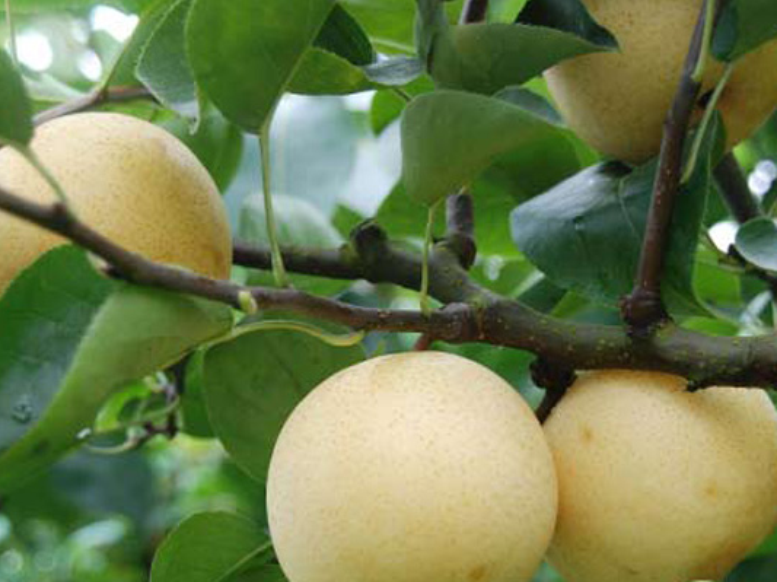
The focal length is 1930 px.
Input: camera to the green leaf at x=608, y=234 distance pls
Output: 57.1 centimetres
Input: What is the direct line distance between the green leaf at x=608, y=234 and the small twig at x=461, y=228?
Output: 6.2 centimetres
Input: Which is closer to the camera if you compare the ripe pear at x=99, y=194 and the small twig at x=461, y=228?
Output: The ripe pear
Input: Range to the spot at pixel x=123, y=320?
Output: 46.6 centimetres
Input: Determine the distance from the spot at pixel x=608, y=413 to the ripe pear at x=99, y=194.
Output: 15.5 centimetres
Input: What depth would a depth sensor at the camera report for the spot at pixel x=96, y=197?
Output: 53.3 centimetres
